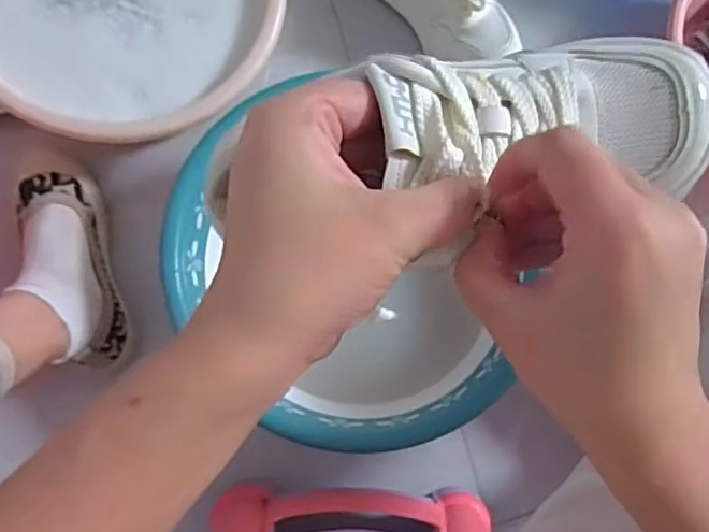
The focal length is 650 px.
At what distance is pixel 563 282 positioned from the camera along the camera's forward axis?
208 mm

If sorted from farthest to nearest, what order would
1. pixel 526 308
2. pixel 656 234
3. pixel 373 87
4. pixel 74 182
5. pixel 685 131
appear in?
pixel 74 182 → pixel 685 131 → pixel 373 87 → pixel 526 308 → pixel 656 234

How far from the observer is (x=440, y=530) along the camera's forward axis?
22.72 inches

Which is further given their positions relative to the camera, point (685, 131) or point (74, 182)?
point (74, 182)

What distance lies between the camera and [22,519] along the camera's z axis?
0.211m

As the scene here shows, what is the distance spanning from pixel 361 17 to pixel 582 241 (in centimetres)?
72.8

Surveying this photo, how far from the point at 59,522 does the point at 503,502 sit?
0.600 m

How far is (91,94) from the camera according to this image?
734 millimetres

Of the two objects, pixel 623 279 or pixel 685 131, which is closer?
pixel 623 279

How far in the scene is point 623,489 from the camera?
214 mm

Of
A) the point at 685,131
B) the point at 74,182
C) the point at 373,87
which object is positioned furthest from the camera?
the point at 74,182

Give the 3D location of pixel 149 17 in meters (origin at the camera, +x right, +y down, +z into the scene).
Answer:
(-0.204, -0.252, 0.755)

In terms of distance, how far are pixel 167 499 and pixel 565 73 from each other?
0.226 m

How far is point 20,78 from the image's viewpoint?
73.1cm

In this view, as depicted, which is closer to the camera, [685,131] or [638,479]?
[638,479]

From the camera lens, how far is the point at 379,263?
8.62 inches

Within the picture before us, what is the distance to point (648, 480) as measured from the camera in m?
0.206

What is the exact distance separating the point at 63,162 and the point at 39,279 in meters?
0.161

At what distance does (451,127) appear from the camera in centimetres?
25.8

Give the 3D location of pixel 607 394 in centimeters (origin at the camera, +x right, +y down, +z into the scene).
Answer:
(8.6, 4.3, 20.5)

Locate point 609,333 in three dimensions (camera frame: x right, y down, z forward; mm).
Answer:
(84, 22, 200)

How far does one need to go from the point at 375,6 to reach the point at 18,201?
1.530 feet

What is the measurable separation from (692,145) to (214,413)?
0.751ft
